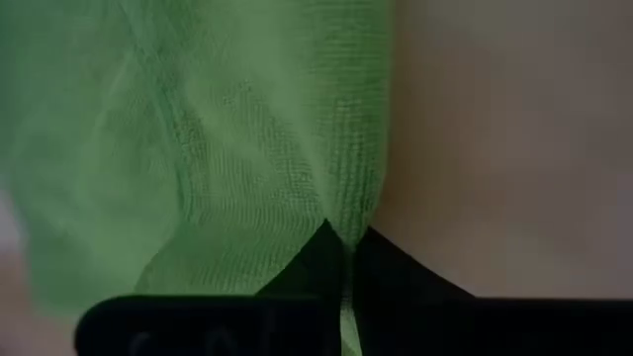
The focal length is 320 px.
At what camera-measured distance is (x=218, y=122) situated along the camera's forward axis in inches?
4.88

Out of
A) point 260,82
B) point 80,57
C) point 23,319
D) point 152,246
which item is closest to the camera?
point 260,82

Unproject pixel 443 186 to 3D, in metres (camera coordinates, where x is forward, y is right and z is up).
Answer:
(0.110, 0.043, -0.002)

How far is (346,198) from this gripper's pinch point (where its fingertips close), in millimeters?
13

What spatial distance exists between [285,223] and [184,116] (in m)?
0.059

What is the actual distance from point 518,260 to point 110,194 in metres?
0.179

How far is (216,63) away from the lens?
0.118 metres

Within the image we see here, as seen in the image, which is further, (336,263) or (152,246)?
(152,246)

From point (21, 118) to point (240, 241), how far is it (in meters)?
0.133

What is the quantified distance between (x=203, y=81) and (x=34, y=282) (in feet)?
0.661

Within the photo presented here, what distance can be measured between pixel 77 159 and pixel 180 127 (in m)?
0.068

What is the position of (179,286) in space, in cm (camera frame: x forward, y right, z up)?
(15.9, -7.0, -5.2)

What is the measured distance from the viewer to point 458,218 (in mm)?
111

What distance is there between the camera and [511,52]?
0.092 metres

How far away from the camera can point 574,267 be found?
104mm

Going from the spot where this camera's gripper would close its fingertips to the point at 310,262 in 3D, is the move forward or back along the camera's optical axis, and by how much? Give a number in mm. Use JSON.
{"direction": "back", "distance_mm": 37}

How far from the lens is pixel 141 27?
0.124 metres

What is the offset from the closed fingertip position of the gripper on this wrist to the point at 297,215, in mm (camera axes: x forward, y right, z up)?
(16, -19, 6)

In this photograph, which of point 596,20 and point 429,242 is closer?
point 596,20

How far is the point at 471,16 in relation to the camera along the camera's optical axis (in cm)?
9.3

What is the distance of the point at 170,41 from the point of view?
122 mm

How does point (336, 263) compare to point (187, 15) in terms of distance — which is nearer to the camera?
point (336, 263)

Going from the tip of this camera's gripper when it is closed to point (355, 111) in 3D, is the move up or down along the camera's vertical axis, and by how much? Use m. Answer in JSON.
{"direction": "up", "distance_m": 0.043}

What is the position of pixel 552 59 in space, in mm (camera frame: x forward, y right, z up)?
(90, 66, 34)

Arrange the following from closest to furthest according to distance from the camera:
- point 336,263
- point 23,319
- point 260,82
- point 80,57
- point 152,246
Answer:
point 336,263, point 260,82, point 80,57, point 152,246, point 23,319

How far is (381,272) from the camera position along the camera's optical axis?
0.070 meters
